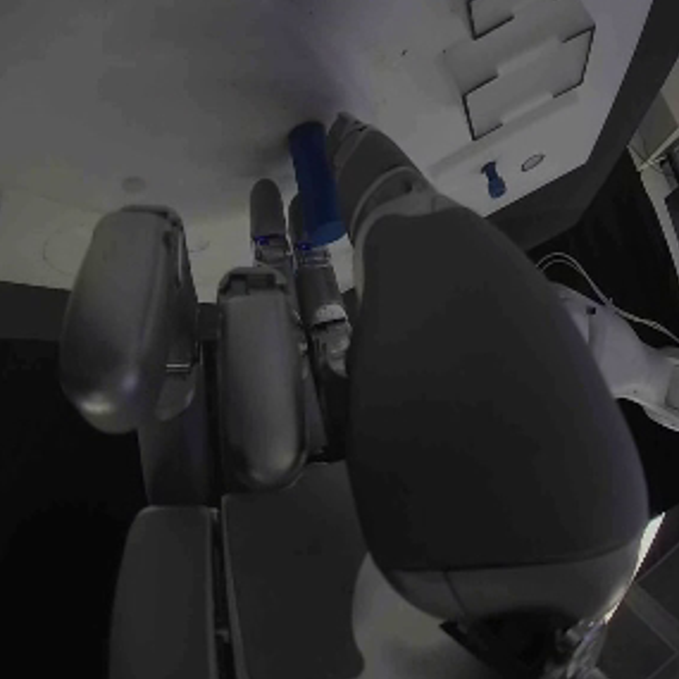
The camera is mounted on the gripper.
How far away from the viewer does the point at (472, 163) sit?
(A) 40 mm
(B) 188 mm
(C) 87 mm
(D) 18 mm
Answer:
(B) 188 mm
Could you check if the point at (575, 144) is closer to the camera than 100 mm?
(A) Yes
(B) No
Answer:
(B) No
What distance separates the point at (499, 89) from the camera?
(A) 176 mm
(B) 108 mm
Answer:
(B) 108 mm
What's the z-distance of the point at (596, 1) from the camera?
(A) 80 mm
(B) 154 mm
Answer:
(A) 80 mm
what is distance of the point at (446, 117) to the camera
(A) 240 mm
(B) 149 mm
(C) 387 mm
Answer:
(B) 149 mm
